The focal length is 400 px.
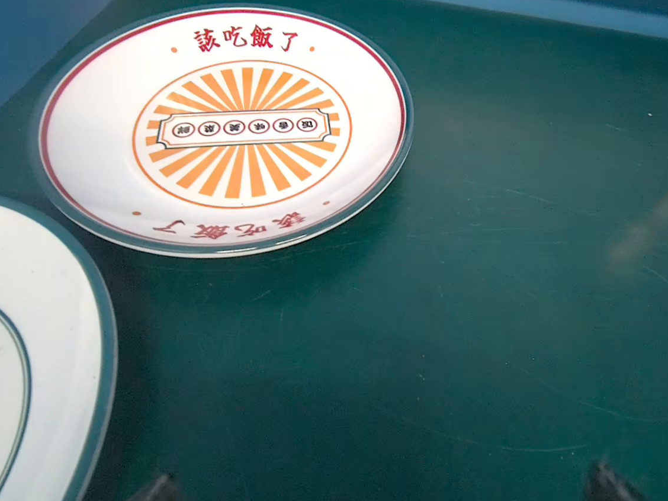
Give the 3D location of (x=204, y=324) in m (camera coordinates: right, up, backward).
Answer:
(-0.057, -0.032, -0.188)

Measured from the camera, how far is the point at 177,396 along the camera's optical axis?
0.561ft

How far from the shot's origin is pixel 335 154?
0.237 metres

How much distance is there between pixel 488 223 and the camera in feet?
0.705

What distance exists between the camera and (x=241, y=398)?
0.168 metres

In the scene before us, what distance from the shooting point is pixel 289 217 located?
0.205 meters

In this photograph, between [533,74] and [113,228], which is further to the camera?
[533,74]

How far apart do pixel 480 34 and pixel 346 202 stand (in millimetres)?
224

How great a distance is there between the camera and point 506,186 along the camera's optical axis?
0.754ft

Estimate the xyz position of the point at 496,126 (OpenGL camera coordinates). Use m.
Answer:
(0.111, 0.077, -0.260)

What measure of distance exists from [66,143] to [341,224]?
148 millimetres

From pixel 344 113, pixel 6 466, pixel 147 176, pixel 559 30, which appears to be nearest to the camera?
pixel 6 466

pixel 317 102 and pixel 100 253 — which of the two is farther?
pixel 317 102

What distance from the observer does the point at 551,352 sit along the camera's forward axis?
0.173 metres

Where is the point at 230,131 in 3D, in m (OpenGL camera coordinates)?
(-0.061, 0.066, -0.250)

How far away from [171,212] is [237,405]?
99 millimetres

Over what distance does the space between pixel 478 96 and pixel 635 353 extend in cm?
18.6

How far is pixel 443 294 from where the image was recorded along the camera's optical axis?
0.191 meters

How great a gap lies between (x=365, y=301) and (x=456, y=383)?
5.4cm

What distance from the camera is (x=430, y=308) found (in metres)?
0.187

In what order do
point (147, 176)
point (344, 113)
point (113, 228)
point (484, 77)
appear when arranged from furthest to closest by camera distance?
1. point (484, 77)
2. point (344, 113)
3. point (147, 176)
4. point (113, 228)

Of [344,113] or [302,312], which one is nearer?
[302,312]

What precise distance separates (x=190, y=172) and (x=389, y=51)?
176 millimetres
